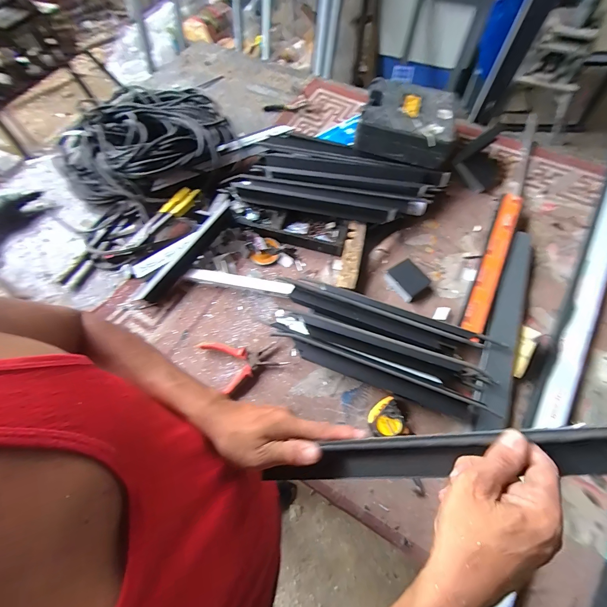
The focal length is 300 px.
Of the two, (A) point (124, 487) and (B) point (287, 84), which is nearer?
(A) point (124, 487)

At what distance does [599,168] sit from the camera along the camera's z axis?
0.88m

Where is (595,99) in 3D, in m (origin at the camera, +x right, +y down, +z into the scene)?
(1.630, -1.139, 1.687)

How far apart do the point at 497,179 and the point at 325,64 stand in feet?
4.39

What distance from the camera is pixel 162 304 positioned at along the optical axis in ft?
2.37

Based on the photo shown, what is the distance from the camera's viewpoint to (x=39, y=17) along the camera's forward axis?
4.001 ft

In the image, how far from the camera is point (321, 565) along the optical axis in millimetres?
1040

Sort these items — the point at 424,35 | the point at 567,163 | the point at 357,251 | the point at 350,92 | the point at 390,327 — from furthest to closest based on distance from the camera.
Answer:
1. the point at 424,35
2. the point at 350,92
3. the point at 567,163
4. the point at 357,251
5. the point at 390,327

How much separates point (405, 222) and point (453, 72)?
59.86 inches

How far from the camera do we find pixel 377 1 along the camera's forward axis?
5.627 ft

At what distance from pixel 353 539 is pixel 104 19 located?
3.00 metres

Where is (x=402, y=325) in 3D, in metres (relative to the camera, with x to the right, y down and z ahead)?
(0.211, 0.046, 0.643)

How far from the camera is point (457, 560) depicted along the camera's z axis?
0.21 meters

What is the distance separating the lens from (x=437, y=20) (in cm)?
156.9

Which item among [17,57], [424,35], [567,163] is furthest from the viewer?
[424,35]

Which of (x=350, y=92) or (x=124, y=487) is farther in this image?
(x=350, y=92)

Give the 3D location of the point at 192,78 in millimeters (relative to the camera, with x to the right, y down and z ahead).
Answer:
(-411, -833, 1120)

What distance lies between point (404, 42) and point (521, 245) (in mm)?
1622

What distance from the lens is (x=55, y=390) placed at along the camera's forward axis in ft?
0.66

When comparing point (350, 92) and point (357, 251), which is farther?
point (350, 92)

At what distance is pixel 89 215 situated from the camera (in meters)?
0.84

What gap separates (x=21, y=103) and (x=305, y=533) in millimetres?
2673

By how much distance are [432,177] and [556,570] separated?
82.6cm
